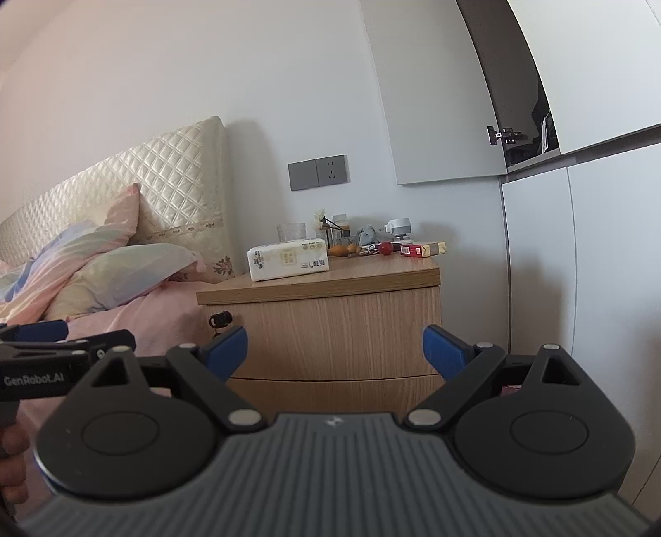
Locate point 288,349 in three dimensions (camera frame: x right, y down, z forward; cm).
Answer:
(-7.6, 15.3, 48.3)

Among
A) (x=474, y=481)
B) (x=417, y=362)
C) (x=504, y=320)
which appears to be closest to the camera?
(x=474, y=481)

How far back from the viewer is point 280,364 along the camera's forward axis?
0.489m

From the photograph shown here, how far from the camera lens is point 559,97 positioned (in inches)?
16.54

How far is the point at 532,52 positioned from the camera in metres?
0.449

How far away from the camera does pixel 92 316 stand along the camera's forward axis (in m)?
0.419

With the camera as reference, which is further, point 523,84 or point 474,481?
point 523,84

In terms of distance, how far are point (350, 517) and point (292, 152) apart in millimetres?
954

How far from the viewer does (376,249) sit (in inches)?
28.31

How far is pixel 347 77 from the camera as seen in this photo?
2.811 ft

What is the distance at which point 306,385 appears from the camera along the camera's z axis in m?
0.483

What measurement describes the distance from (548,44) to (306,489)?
711mm

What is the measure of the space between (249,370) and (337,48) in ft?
3.157

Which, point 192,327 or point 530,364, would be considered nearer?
point 530,364

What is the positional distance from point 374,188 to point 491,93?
19.82 inches

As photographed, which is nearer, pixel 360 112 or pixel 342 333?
pixel 342 333

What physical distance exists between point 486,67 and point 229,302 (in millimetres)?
998

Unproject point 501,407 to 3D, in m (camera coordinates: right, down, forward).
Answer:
(0.037, 0.034, 0.055)

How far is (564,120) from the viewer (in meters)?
0.430

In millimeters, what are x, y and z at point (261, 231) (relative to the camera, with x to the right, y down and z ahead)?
(-233, -77, 941)

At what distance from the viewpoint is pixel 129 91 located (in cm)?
94.2

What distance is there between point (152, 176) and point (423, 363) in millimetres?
913

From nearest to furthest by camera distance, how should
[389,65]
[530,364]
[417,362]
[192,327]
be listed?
[530,364]
[417,362]
[192,327]
[389,65]
